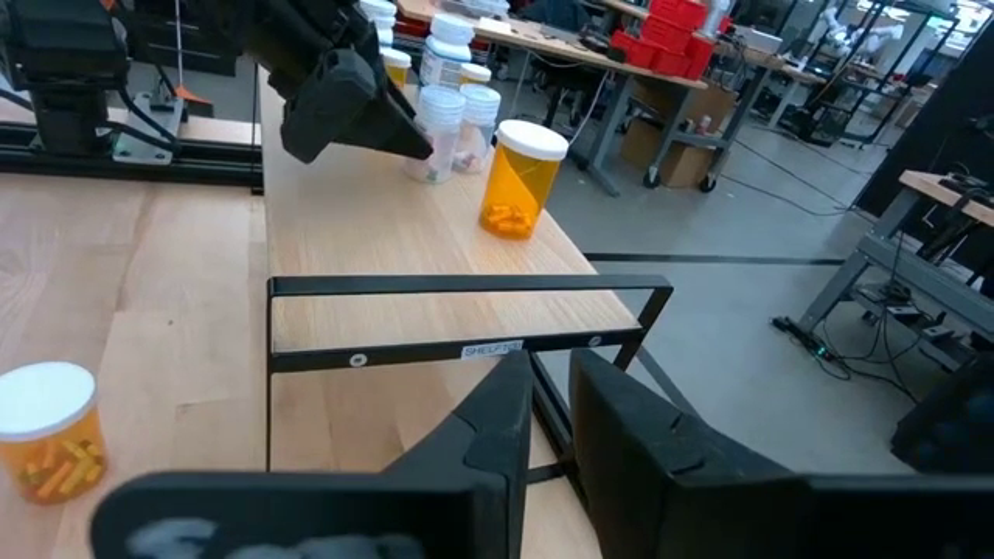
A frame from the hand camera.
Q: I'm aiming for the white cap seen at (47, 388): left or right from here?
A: left
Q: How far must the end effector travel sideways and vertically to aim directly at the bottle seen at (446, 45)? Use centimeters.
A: left 6.0 / up 9.9
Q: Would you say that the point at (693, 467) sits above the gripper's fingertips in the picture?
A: no
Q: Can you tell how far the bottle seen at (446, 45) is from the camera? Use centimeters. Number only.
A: 46.7
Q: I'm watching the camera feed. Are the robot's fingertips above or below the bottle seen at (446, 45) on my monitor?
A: below
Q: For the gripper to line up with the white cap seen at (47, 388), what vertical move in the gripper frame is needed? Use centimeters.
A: down 8.2
